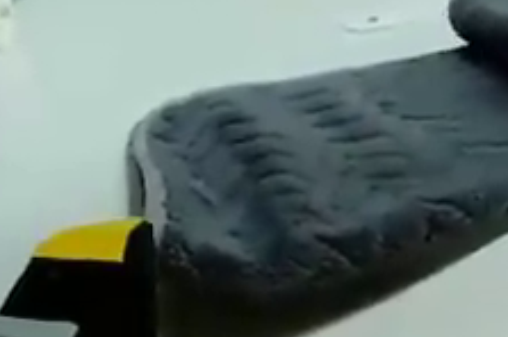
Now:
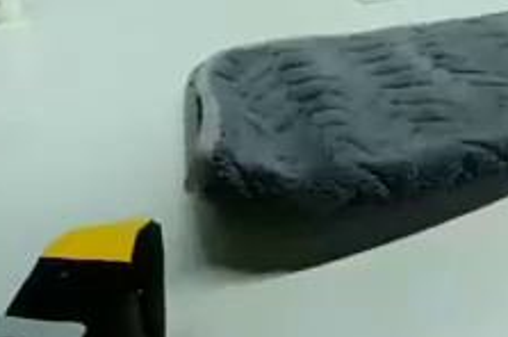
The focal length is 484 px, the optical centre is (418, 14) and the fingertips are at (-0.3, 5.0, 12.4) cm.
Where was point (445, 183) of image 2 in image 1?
[411, 247]
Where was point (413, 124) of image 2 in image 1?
[369, 181]
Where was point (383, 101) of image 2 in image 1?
[335, 157]
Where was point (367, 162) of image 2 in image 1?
[326, 234]
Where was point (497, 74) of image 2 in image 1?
[456, 117]
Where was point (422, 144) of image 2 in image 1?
[383, 208]
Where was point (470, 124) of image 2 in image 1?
[430, 178]
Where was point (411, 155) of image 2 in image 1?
[371, 222]
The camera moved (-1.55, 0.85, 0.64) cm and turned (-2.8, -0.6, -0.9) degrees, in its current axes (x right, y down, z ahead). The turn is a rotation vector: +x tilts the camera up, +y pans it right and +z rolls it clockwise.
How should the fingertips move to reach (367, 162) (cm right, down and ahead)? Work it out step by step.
Same point in image 1: (326, 234)
Lens distortion: too large to triangulate
Estimated depth ≈ 17.0 cm
Right of the camera ≈ -1.8 cm
Down from the camera ≈ 5.4 cm
From the fingertips = (right, down, depth) − fingertips = (-1.8, 5.4, 17.0) − (-0.3, 5.0, 12.4) = (-1.5, 0.4, 4.6) cm
Would the fingertips close on that exact spot? no
